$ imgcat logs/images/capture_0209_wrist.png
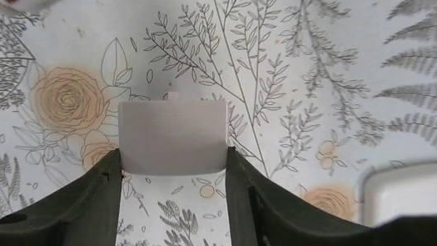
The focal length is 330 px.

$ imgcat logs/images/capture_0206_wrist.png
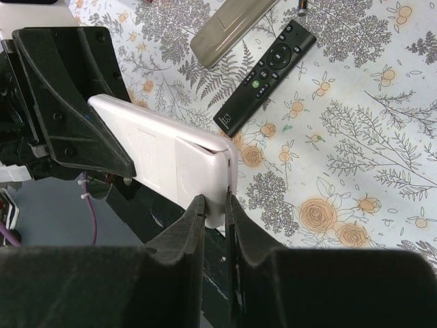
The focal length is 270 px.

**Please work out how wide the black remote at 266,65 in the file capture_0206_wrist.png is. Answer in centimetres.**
3.7 centimetres

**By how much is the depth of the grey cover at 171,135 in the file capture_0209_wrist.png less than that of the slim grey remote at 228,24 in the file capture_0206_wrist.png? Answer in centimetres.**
18.5 centimetres

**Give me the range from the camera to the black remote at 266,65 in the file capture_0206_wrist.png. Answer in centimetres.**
31.8 centimetres

